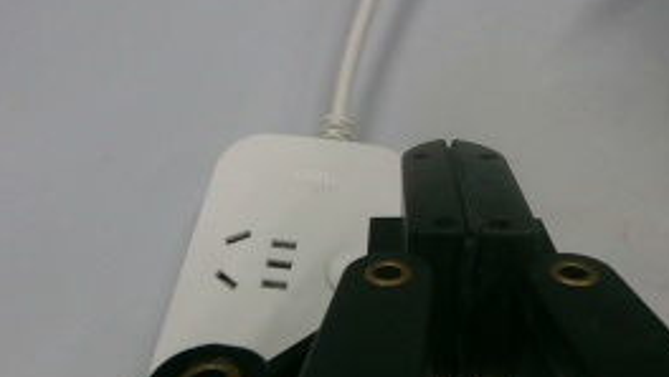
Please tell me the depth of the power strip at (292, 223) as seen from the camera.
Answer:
About 17.4 centimeters
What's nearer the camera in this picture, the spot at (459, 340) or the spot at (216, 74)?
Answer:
The spot at (459, 340)
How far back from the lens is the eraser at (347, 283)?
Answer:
Can't see any eraser
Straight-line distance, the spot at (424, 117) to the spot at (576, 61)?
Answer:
About 7.6 centimeters
